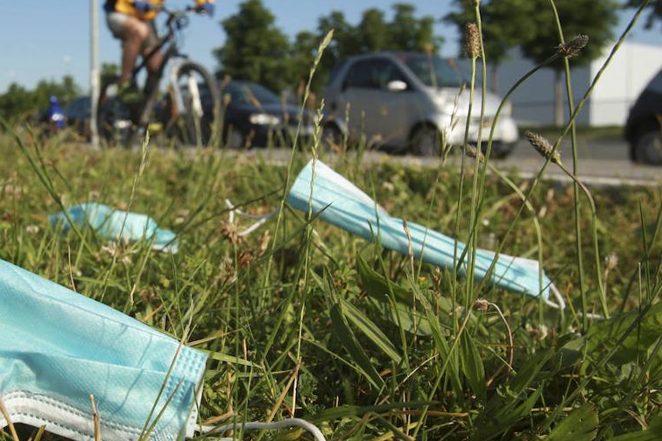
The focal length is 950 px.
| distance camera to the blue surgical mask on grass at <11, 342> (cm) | 40 |
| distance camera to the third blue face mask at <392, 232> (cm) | 47 |
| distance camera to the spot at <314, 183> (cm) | 48 |
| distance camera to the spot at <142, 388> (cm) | 38 |
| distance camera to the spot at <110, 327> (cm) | 39 |
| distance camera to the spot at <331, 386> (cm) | 43 |
